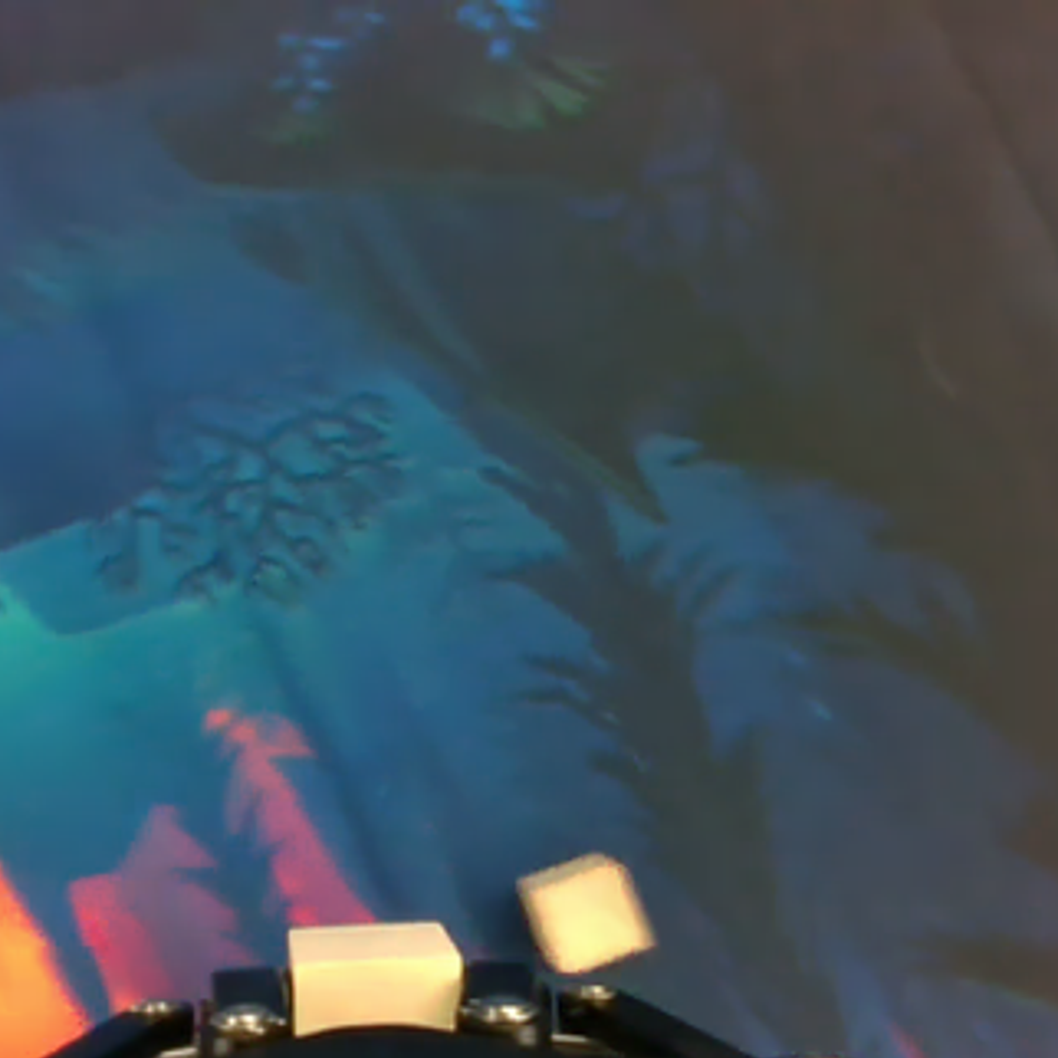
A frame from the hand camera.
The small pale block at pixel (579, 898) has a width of 2.4 centimeters.
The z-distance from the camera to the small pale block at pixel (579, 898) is 33.4 centimeters.
